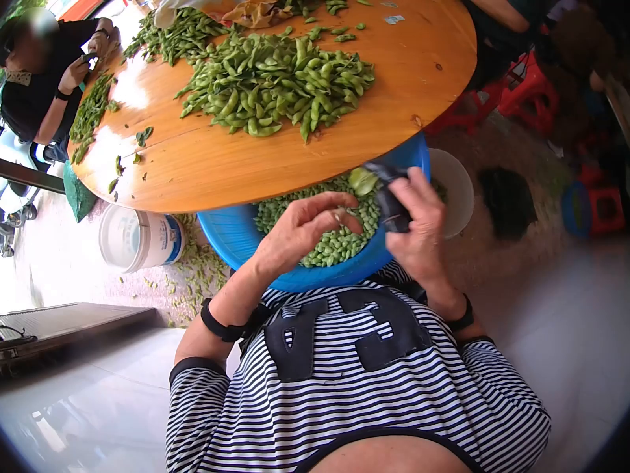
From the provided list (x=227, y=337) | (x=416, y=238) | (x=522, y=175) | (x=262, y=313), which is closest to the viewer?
(x=416, y=238)

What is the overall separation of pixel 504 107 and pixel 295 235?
1.493m

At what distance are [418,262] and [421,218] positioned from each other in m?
0.047

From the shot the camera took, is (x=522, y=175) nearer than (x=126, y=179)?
No

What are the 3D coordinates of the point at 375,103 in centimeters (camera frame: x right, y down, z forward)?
(9.3, -19.7, 31.4)

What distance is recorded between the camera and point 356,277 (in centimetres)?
34.5

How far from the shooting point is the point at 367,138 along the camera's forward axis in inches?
12.17

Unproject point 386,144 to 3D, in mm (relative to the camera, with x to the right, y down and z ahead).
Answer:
(101, -128, 311)

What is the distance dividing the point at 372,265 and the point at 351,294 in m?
0.061

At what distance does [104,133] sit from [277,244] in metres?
0.476

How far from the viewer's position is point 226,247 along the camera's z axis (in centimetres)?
39.5

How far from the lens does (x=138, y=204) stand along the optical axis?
1.074 ft

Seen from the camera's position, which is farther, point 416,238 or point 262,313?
point 262,313

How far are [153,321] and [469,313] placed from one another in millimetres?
1334

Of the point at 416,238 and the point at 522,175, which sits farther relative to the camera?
the point at 522,175

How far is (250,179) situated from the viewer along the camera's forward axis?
0.321 meters

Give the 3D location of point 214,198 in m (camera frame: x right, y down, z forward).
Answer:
(-0.143, -0.053, 0.323)

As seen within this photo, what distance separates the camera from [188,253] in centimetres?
105.8

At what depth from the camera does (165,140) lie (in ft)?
1.061

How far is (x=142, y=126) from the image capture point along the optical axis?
13.01 inches

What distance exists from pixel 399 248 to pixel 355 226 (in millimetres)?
83

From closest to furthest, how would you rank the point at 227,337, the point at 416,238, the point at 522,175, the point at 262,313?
the point at 416,238 < the point at 227,337 < the point at 262,313 < the point at 522,175

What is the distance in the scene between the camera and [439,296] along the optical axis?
0.260 meters
